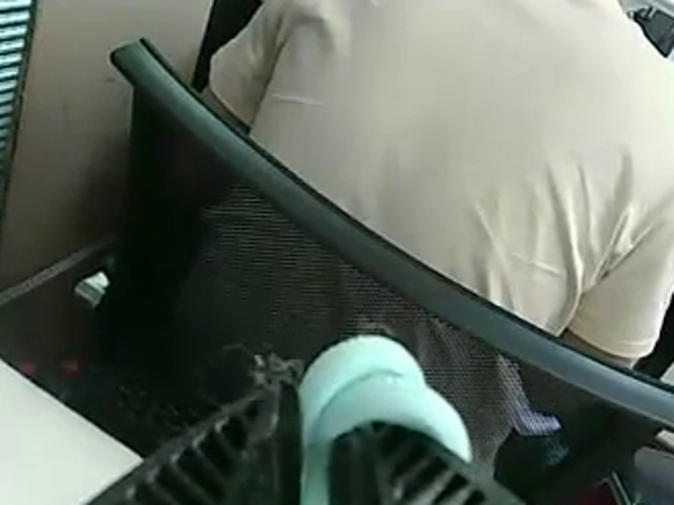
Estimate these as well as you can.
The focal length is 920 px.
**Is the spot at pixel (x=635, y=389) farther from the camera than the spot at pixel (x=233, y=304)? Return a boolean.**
false

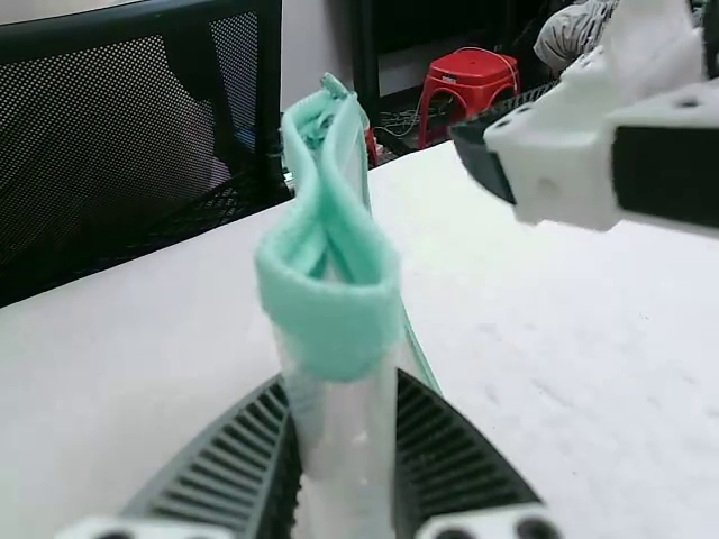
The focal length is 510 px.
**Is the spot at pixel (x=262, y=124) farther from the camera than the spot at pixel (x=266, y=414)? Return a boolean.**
true

